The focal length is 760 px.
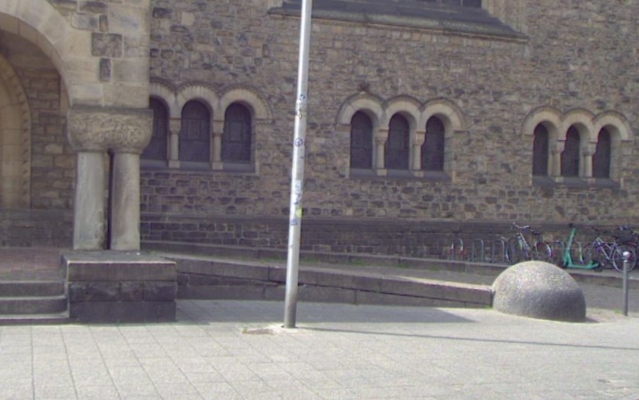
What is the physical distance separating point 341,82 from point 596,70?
7380 mm

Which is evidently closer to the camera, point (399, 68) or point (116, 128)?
point (116, 128)

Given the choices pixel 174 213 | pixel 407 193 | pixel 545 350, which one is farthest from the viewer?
pixel 407 193

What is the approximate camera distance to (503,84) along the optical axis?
2043cm

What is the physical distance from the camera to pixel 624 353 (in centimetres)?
800

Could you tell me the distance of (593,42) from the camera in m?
21.5

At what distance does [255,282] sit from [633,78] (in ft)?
50.6

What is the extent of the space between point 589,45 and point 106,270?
55.9 ft

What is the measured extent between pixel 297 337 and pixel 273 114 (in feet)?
35.1

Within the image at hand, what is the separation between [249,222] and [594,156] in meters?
10.0

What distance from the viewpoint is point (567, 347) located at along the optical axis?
322 inches

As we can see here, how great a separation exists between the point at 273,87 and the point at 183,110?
2.20m

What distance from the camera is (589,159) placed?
71.2ft

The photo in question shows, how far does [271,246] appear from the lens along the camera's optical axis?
15955 millimetres

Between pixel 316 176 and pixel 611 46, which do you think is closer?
pixel 316 176

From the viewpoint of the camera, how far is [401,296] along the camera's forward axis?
10.9 meters

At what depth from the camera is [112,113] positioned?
9741mm

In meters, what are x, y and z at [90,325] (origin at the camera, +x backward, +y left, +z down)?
(-7.71, 2.42, 1.27)

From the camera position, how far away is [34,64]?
1447 centimetres

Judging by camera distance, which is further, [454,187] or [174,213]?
[454,187]

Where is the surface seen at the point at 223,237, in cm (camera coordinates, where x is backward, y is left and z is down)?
(-1745, 226, 84)

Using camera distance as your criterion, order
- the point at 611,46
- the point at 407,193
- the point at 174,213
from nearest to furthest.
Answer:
the point at 174,213 → the point at 407,193 → the point at 611,46

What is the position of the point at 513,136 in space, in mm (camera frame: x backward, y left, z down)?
(-20528, -5015, -1607)
